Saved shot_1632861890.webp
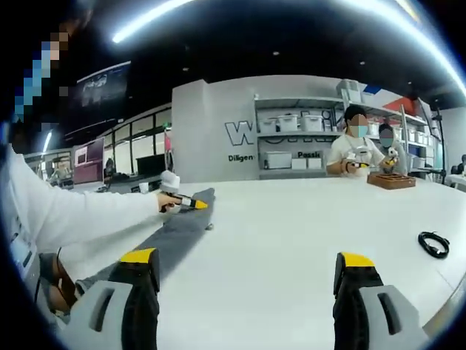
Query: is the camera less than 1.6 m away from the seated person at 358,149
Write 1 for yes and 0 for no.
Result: 1
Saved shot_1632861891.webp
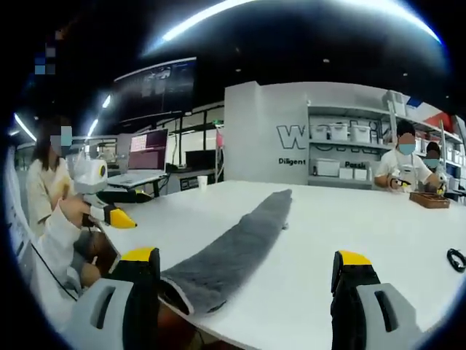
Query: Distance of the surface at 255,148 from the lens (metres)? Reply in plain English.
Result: That's 2.98 m.
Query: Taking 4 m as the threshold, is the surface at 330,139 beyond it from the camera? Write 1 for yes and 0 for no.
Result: 0
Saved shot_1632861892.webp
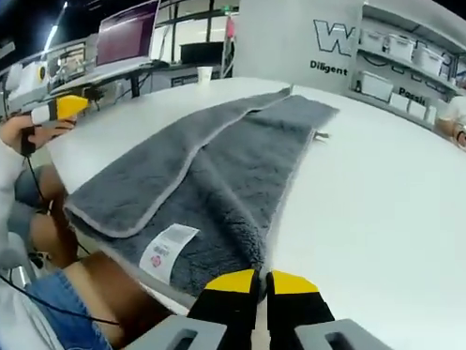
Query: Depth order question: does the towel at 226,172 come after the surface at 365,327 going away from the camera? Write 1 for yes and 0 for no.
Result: 1
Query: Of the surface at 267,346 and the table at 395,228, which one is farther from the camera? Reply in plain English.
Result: The table at 395,228.
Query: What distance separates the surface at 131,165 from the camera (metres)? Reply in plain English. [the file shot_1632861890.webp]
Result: The camera is 4.08 m from the surface at 131,165.
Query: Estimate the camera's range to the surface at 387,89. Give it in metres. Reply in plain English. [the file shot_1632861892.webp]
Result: I'd estimate 1.59 m.
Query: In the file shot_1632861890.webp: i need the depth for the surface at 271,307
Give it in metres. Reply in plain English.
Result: 0.15 m from the camera.
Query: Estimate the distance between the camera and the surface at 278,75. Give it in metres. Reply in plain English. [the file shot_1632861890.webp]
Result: Depth: 2.56 m.
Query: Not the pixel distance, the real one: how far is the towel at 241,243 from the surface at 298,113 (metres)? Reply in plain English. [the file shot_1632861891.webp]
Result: It comes to 2.90 m.
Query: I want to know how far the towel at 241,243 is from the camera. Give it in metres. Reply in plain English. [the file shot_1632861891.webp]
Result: Somewhere near 0.32 m.
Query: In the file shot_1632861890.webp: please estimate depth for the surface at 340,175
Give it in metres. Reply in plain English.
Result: It's roughly 1.12 m from the lens.
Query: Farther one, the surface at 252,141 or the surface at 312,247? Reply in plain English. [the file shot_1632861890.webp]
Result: The more distant is the surface at 252,141.
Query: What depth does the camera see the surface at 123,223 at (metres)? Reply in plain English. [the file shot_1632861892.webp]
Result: Depth: 0.16 m.
